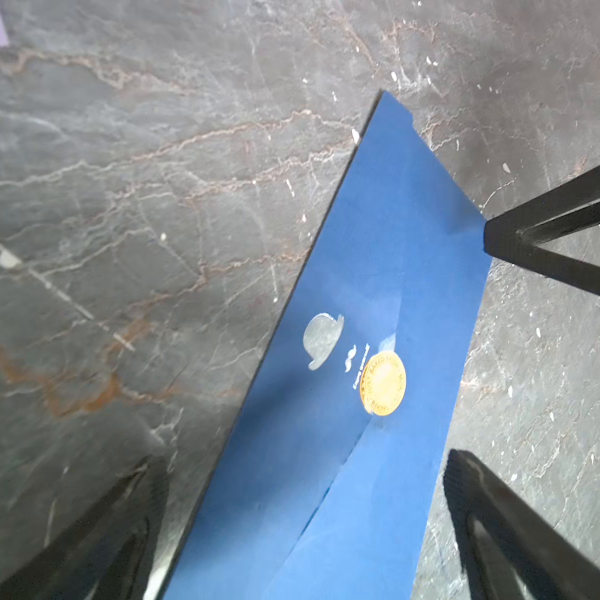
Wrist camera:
- lateral offset of the round gold sticker from the gripper fingers? (Unit: inches)
= 1.4 right
- In the gripper's own coordinates, how far up or down is the envelope @ (x=312, y=517) from its approach axis? (Unit: inches)
= 1.5 down
